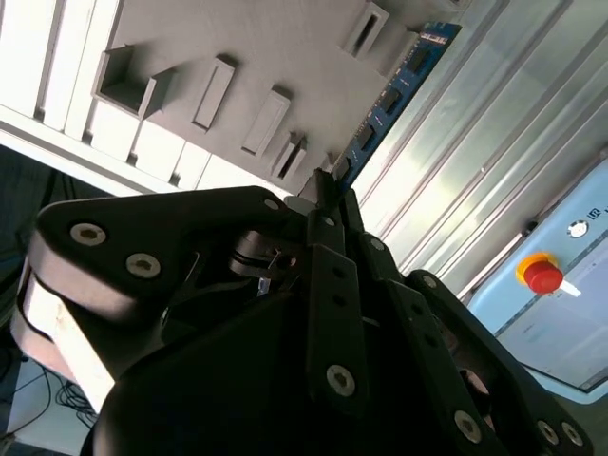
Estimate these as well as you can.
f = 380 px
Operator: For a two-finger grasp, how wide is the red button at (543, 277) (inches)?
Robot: It's about 1.2in across.
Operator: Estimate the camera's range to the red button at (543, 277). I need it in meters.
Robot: The depth is 0.327m.
